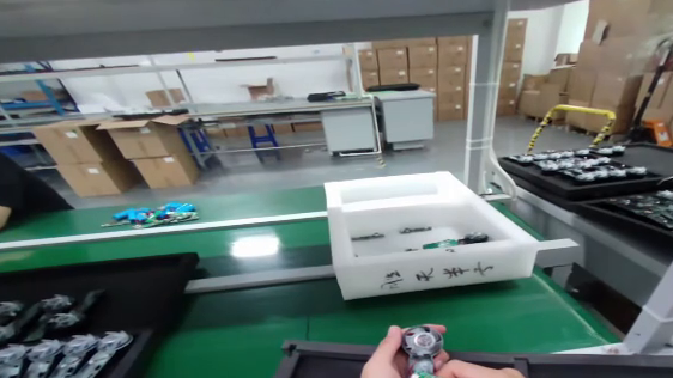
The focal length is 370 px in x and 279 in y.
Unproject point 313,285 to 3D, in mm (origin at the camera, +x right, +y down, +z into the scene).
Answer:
(-49, 236, 690)

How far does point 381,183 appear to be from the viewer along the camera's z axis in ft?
3.371

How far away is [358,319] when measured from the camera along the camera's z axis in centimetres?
55.1

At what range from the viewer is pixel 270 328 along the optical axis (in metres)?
0.553

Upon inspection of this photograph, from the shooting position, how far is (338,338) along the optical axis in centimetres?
50.2

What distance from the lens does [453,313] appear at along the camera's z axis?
534 mm

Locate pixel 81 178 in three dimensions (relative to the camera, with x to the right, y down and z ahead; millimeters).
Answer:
(-2360, -44, 4208)

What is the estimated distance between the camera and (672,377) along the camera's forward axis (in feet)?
0.932

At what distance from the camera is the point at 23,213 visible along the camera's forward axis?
139.8 cm

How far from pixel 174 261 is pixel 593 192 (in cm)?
96.3

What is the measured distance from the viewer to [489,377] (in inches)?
10.04

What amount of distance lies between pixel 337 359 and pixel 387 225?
445mm

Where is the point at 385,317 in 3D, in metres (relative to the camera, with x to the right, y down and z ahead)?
(0.074, 0.266, 0.553)

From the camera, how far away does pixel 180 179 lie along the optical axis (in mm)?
4136
